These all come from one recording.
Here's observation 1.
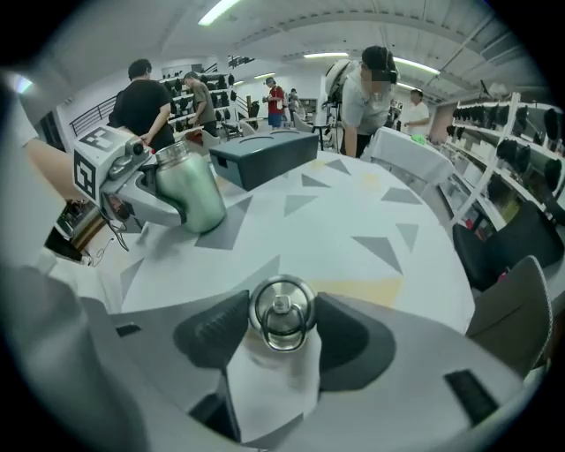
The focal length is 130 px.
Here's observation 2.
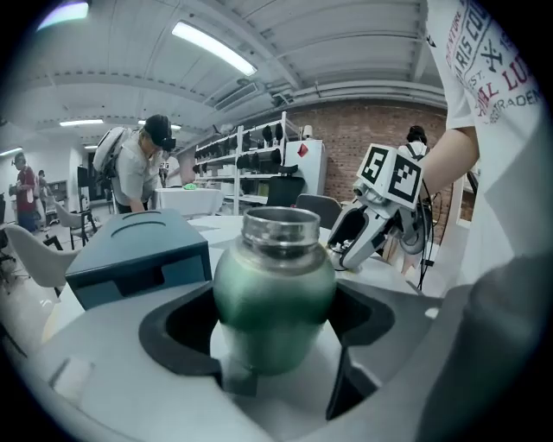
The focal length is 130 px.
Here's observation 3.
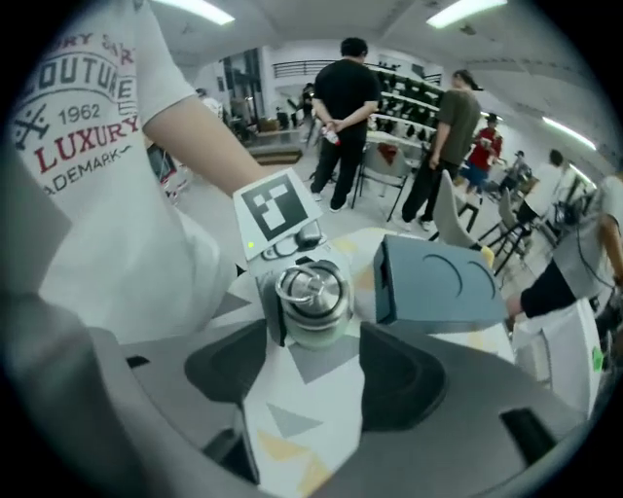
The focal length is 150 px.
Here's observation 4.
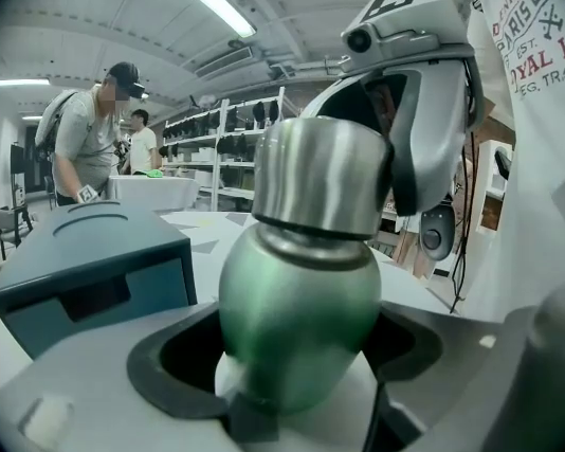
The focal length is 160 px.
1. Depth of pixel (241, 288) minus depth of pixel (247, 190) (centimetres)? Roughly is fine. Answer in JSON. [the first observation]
{"result_cm": -12}
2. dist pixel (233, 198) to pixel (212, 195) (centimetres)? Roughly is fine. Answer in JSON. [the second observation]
{"result_cm": 136}
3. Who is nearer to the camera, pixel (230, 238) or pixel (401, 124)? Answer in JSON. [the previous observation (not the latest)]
{"result": "pixel (230, 238)"}
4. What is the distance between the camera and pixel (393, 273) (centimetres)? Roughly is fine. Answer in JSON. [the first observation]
{"result_cm": 13}
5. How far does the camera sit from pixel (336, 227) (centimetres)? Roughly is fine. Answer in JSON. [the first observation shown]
{"result_cm": 18}
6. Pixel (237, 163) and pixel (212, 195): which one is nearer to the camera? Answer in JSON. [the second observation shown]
{"result": "pixel (212, 195)"}
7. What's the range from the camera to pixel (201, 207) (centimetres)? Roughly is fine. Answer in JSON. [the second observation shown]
{"result_cm": 121}
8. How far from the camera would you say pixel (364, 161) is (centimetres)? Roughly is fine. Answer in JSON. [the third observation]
{"result_cm": 121}
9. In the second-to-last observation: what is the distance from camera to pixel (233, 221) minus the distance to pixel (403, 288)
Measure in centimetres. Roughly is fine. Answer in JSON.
{"result_cm": 145}
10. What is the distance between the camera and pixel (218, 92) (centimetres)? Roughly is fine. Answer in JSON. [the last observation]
{"result_cm": 278}
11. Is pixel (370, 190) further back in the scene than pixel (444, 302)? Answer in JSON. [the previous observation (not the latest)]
{"result": true}
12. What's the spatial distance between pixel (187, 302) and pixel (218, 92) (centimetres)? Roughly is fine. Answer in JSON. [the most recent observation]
{"result_cm": 422}
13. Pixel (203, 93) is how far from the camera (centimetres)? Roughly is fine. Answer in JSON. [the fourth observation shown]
{"result_cm": 290}
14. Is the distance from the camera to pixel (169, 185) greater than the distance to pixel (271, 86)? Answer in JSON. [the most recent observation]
{"result": false}
